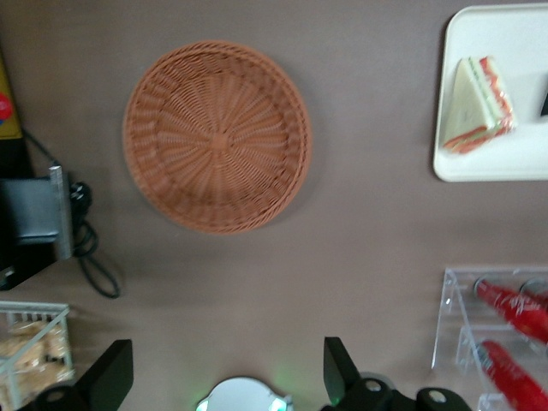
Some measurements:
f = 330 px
Operator: How far off is the spot at pixel (413, 330) from whoever took this picture?
Robot: I'd say 0.657m.
Operator: How far off is the spot at pixel (429, 265) from whoever took this picture?
Robot: I'd say 0.618m.
Operator: How far off is the spot at pixel (76, 149) from whoever took this picture?
Robot: I'd say 0.580m.
Operator: How far off is the spot at pixel (90, 176) from whoever took this picture?
Robot: I'd say 0.593m.
Operator: How far off is the spot at pixel (379, 220) from whoever took this picture?
Robot: I'd say 0.598m.
Operator: How far off is the spot at pixel (183, 324) from whoever took this picture?
Robot: I'd say 0.669m.
